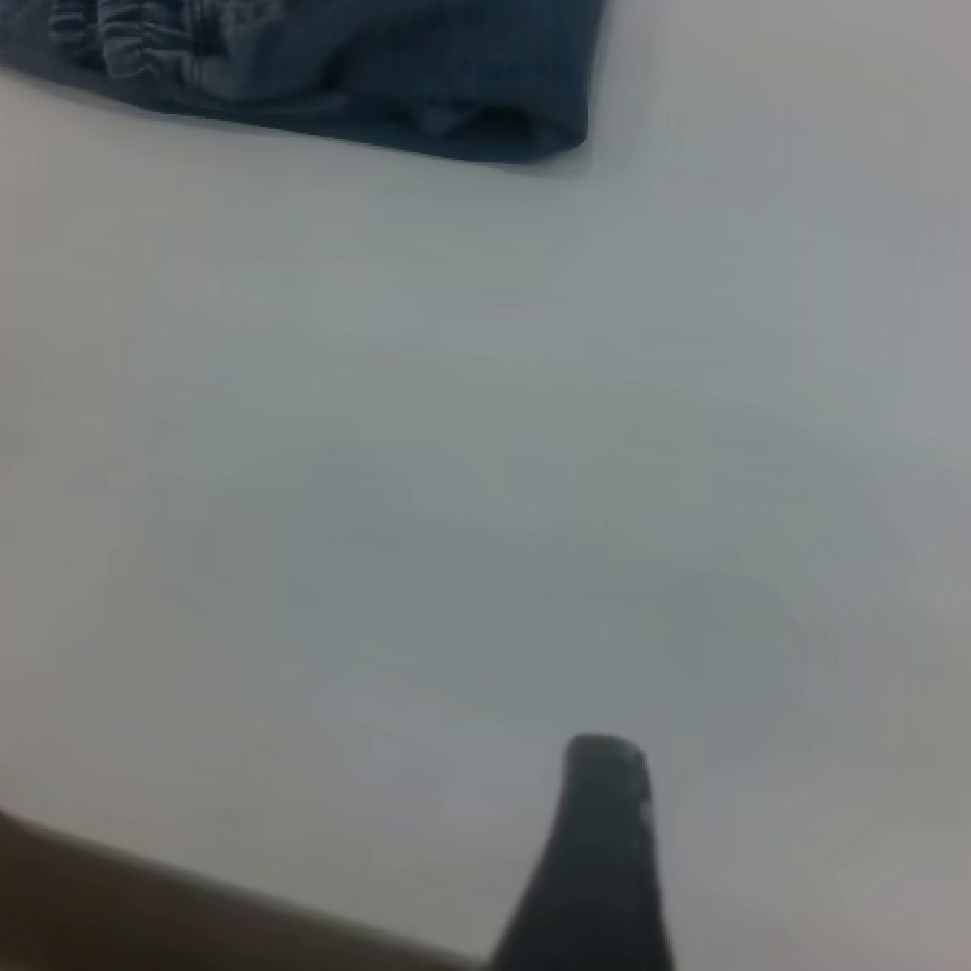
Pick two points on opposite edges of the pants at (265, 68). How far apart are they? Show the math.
Real size ≈ 23.7 cm
Endpoints: (13, 68), (591, 68)
Apparent size = 591 - 13 = 578 px
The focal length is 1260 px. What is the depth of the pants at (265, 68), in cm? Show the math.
Distance from the camera = focal length × real size / apparent size = 1260 × 23.7 / 578 = 51.7 cm
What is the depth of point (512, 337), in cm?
45.9
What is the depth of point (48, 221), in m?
0.491
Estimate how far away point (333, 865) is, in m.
0.374
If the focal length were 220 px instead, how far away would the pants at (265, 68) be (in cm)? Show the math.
Distance from the camera = focal length × real size / apparent size = 220 × 23.7 / 578 = 9.0 cm
